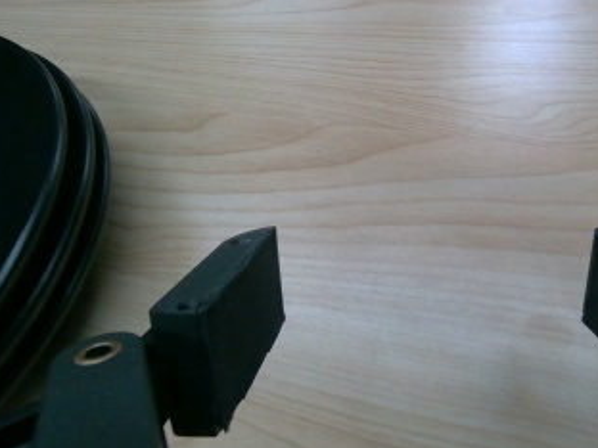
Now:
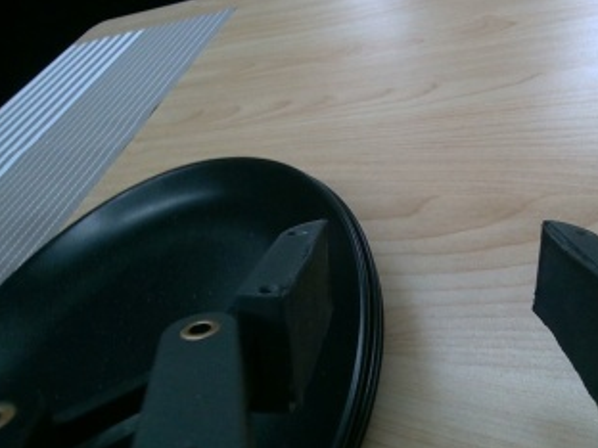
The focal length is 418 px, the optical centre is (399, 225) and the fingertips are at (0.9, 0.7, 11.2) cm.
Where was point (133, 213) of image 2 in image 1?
out of view
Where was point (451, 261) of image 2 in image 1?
[220, 181]
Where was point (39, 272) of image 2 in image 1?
out of view
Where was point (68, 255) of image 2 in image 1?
out of view
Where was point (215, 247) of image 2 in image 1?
out of view
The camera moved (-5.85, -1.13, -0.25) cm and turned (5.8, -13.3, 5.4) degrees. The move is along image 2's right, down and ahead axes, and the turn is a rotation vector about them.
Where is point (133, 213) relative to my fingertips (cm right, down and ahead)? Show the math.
Same point in image 1: out of view, so can't triangulate
Depth ≈ 23.3 cm
Right of the camera ≈ -15.0 cm
Down from the camera ≈ -0.7 cm
From the fingertips = (right, down, depth) - fingertips = (-15.0, -0.7, 23.3) - (0.9, 0.7, 11.2) = (-15.9, -1.4, 12.1) cm
If I closed now, would that point be between the fingertips? no
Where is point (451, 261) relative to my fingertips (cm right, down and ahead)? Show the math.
Same point in image 1: (220, 181)
Lens distortion: small
Corrected for the turn = (220, 181) rotated by (-5.8, 13.3, -5.4) degrees = (325, 237)
Parallax in x = 325 - 451 = -126 px
Pixels from centre = 325 - 399 = -74 px
Depth = (focal length × move right - pixels from centre × move ahead) / parallax = (418 × (-5.85) - (-74) × (-0.25)) / (-126) = (-2445.3 - 18.5) / (-126) = -2463.8 / (-126) = 19.6 cm
Right of the camera = (x - centre x) × depth / focal length = (451 - 399) × 19.6 / 418 = 2.4 cm
Down from the camera = (y - centre y) × depth / focal length = (261 - 225) × 19.6 / 418 = 1.7 cm
From the fingertips = (right, down, depth) - fingertips = (2.4, 1.7, 19.6) - (0.9, 0.7, 11.2) = (1.5, 1.0, 8.4) cm
If I closed now, would that point be between the fingertips? no
